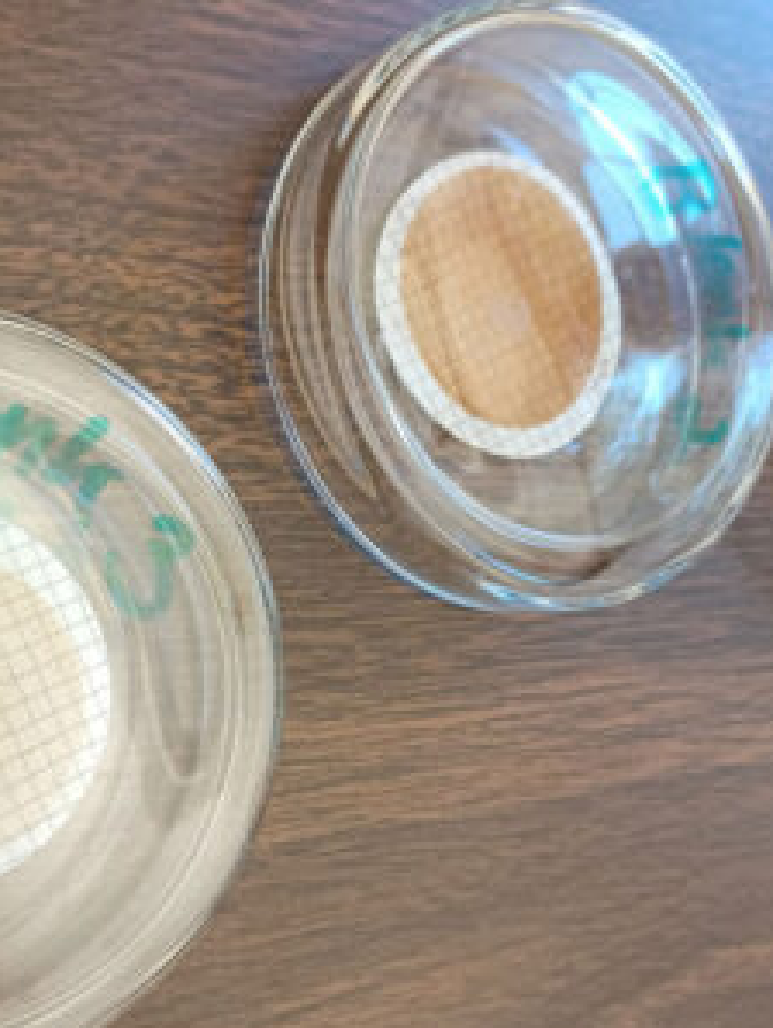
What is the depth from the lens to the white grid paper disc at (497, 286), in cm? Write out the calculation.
Opposite edges: (496, 151), (497, 458)
Actual size parallel to the image plane ~ 4.8 cm
Apparent size = sqrt((497 - 496)**2 + (458 - 151)**2) = 307 px
Focal length ~ 1110 px
Depth = focal length * actual size / apparent size = 1110 * 4.8 / 307 = 17.4 cm
